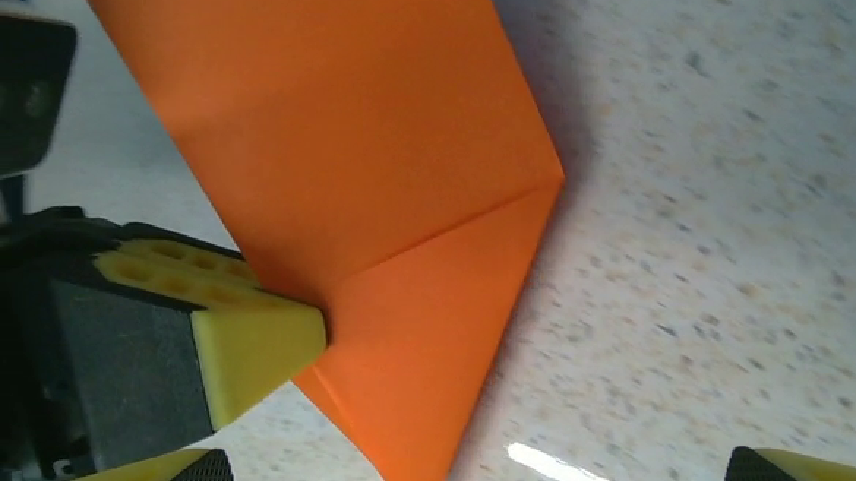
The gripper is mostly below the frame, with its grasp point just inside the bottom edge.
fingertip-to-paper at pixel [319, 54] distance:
11 cm.
